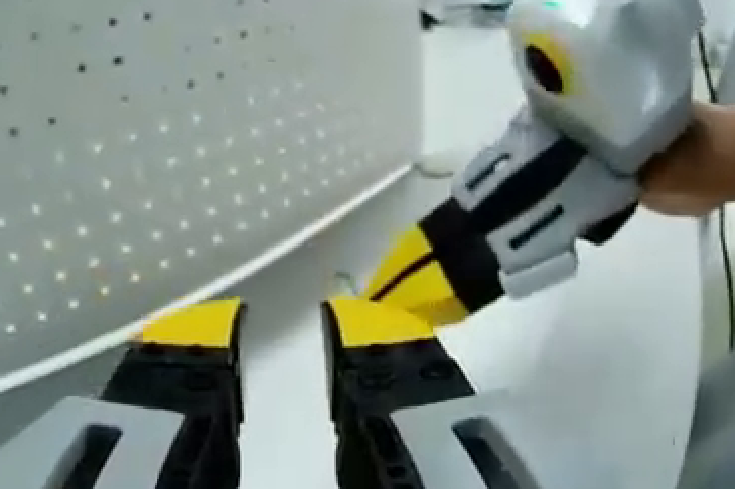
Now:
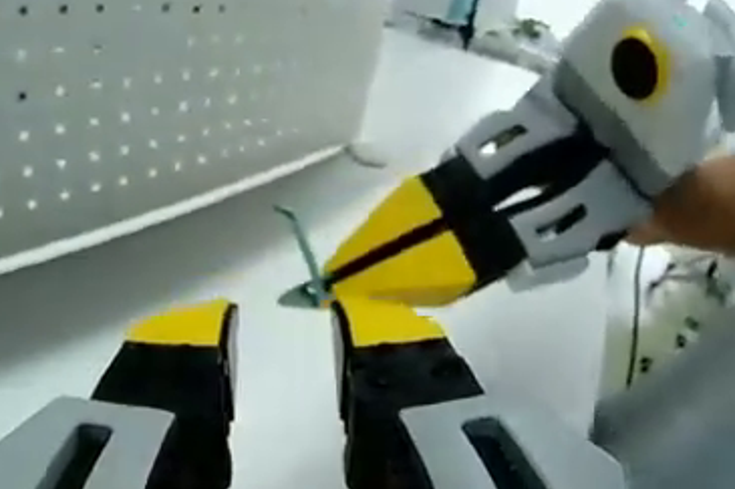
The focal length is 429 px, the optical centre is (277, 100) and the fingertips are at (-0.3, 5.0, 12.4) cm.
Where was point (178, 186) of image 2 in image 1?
[247, 244]
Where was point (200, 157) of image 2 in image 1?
[263, 213]
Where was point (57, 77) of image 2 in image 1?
[101, 172]
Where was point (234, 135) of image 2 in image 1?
[293, 184]
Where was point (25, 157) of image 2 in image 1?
[88, 250]
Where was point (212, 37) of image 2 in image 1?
[244, 98]
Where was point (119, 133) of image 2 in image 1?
[176, 210]
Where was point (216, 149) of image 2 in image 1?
[277, 201]
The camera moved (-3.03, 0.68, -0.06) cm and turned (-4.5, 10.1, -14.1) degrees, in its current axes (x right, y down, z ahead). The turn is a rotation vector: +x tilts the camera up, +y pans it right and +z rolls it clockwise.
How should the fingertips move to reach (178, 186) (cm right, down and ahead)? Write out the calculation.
In image 1: (247, 244)
Lens distortion: small
With the camera's turn undone = (247, 244) rotated by (4.5, -10.1, 14.1) degrees = (141, 191)
Shift in x = 141 − 178 = -37 px
Pixels from centre = 141 − 277 = -136 px
Depth = (focal length × move right − pixels from centre × move ahead) / shift = (429 × (-3.03) − (-136) × (-0.06)) / (-37) = (-1299.87 − 8.16) / (-37) = -1308.03 / (-37) = 35.4 cm
Right of the camera ≈ -8.4 cm
Down from the camera ≈ 7.3 cm
From the fingertips = (right, down, depth) − fingertips = (-8.4, 7.3, 35.4) − (-0.3, 5.0, 12.4) = (-8.1, 2.3, 23.0) cm
Would the fingertips close on that exact spot? no
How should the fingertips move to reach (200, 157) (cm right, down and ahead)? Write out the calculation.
In image 1: (263, 213)
Lens distortion: small
With the camera's turn undone = (263, 213) rotated by (4.5, -10.1, 14.1) degrees = (164, 164)
Shift in x = 164 − 200 = -36 px
Pixels from centre = 164 − 277 = -113 px
Depth = (focal length × move right − pixels from centre × move ahead) / shift = (429 × (-3.03) − (-113) × (-0.06)) / (-36) = (-1299.87 − 6.78) / (-36) = -1306.65 / (-36) = 36.3 cm
Right of the camera ≈ -6.6 cm
Down from the camera ≈ 5.0 cm
From the fingertips = (right, down, depth) − fingertips = (-6.6, 5.0, 36.3) − (-0.3, 5.0, 12.4) = (-6.3, 0.0, 23.9) cm
Would the fingertips close on that exact spot? no
